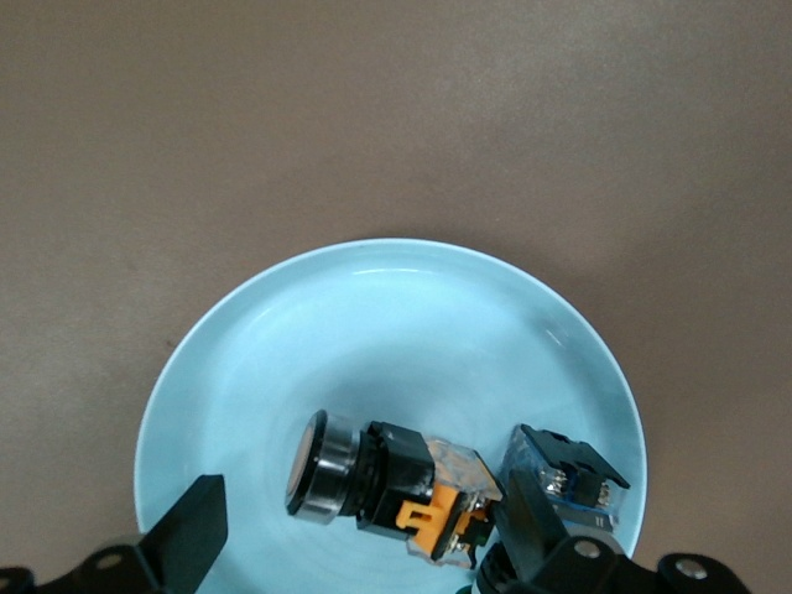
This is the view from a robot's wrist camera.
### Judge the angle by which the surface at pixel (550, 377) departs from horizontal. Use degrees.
11 deg

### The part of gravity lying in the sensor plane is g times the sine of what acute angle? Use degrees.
7 deg

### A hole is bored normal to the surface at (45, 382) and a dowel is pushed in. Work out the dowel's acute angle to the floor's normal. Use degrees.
0 deg

